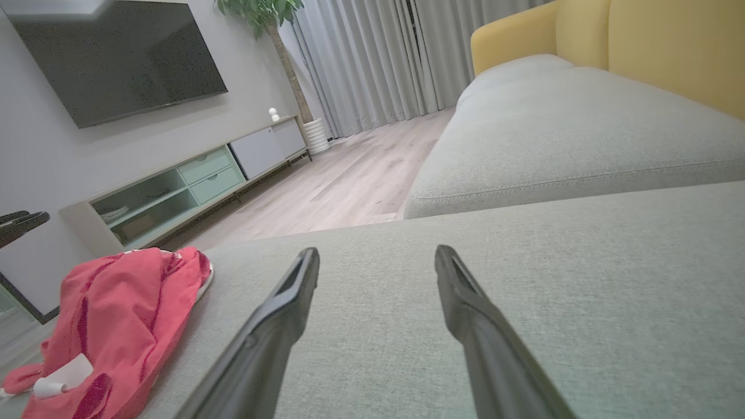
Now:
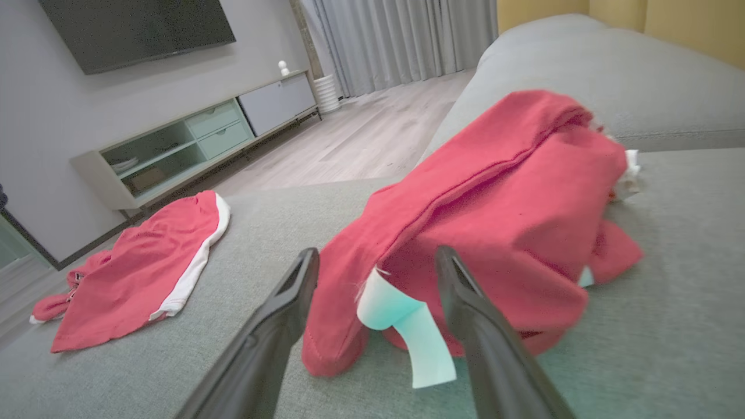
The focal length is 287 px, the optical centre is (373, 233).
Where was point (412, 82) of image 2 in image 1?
[397, 122]
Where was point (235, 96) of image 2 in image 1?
[226, 143]
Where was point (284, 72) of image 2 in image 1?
[274, 118]
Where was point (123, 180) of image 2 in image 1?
[113, 229]
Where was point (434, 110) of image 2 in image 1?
[419, 147]
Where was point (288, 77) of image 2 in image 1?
[279, 122]
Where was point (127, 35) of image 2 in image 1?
[121, 90]
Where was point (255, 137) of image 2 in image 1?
[246, 180]
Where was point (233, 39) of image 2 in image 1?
[225, 90]
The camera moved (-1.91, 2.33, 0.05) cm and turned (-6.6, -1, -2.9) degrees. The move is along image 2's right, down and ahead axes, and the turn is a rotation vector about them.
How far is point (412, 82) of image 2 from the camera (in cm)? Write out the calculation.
Same point in image 1: (397, 122)
Lens distortion: small
With the camera's turn undone = (397, 122) rotated by (6.6, 1, 2.9) degrees = (410, 83)
Shift in x = 410 - 412 = -2 px, too small to triangulate
Depth by eye ~ 331.0 cm
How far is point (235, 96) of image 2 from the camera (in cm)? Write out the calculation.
Same point in image 1: (226, 143)
Lens distortion: small
With the camera's turn undone = (226, 143) rotated by (6.6, 1, 2.9) degrees = (231, 99)
Shift in x = 231 - 235 = -4 px, too small to triangulate
Depth by eye ~ 210.2 cm
